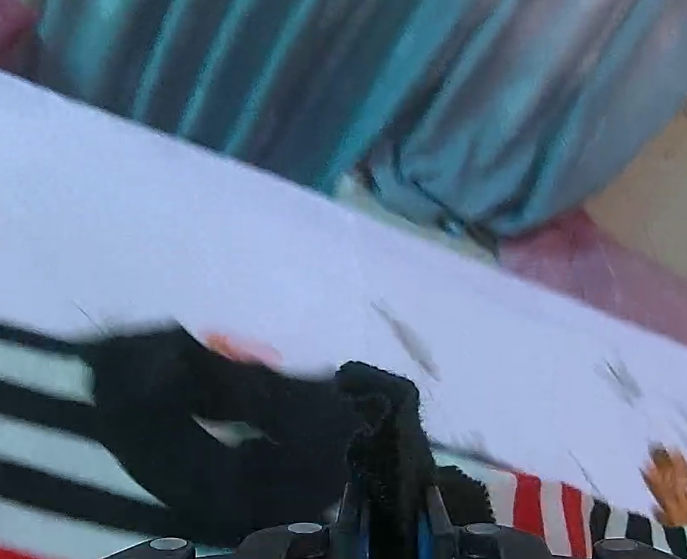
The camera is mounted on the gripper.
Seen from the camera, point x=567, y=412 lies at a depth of 42 cm.
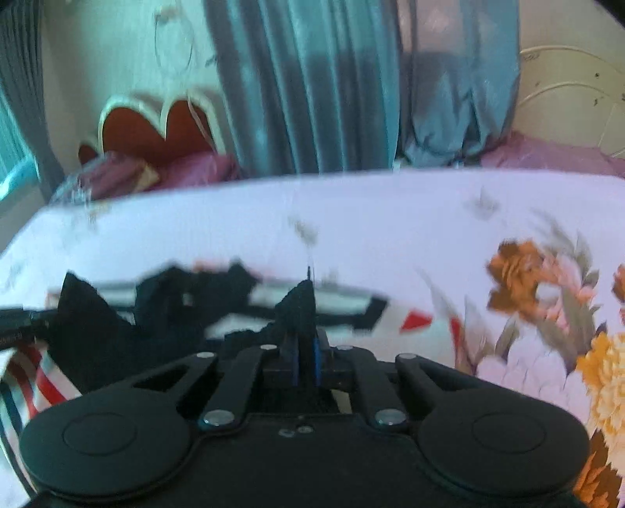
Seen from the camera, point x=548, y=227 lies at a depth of 25 cm.
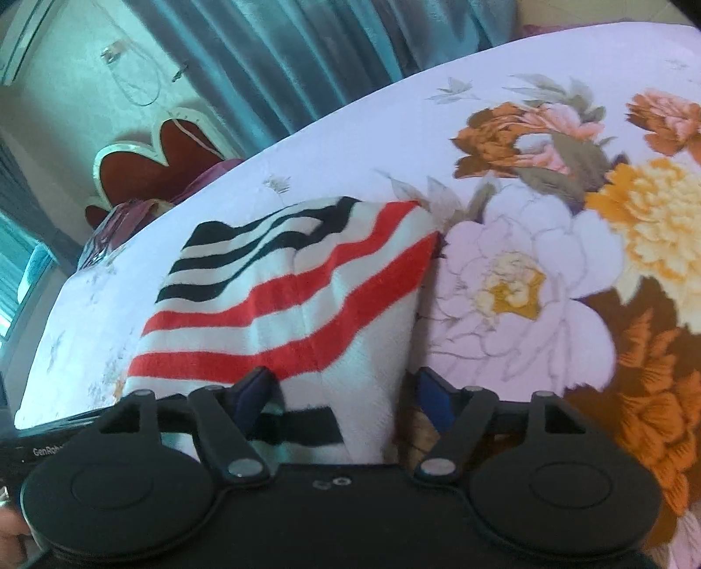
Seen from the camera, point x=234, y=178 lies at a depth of 45 cm.
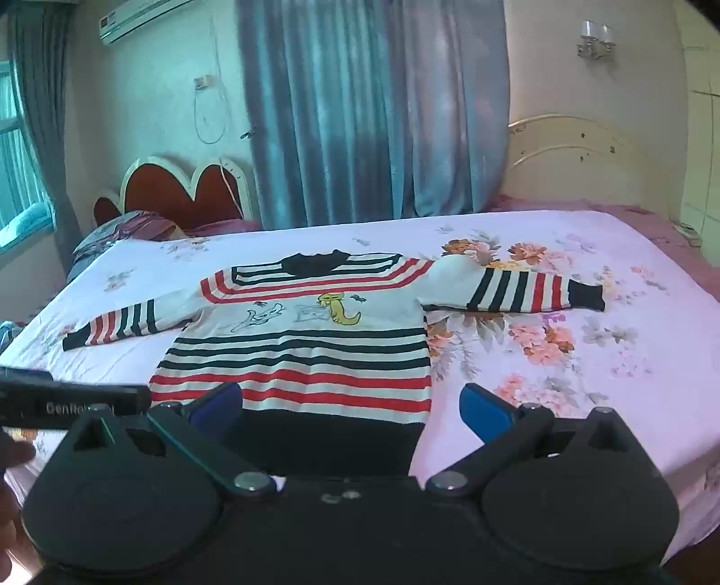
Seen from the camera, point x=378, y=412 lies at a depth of 37 cm.
